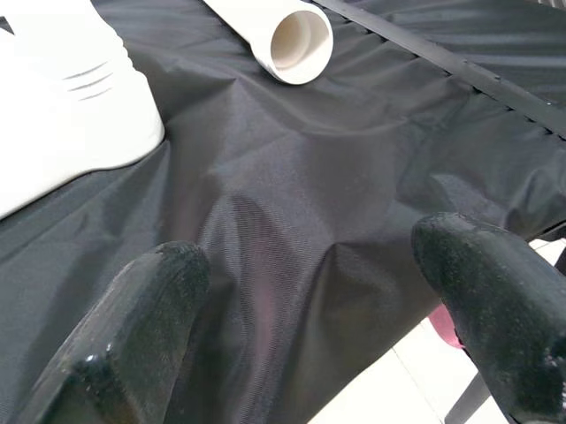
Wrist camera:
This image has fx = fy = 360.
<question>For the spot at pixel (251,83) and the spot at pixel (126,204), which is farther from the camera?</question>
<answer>the spot at pixel (251,83)</answer>
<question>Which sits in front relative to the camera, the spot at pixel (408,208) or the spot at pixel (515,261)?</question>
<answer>the spot at pixel (515,261)</answer>
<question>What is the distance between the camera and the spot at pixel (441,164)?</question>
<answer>6.0 inches</answer>
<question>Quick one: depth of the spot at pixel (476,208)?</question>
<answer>5.4 inches</answer>
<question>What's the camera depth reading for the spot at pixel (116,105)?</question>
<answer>5.9 inches</answer>
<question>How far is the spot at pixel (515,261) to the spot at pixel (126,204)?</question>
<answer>5.3 inches</answer>
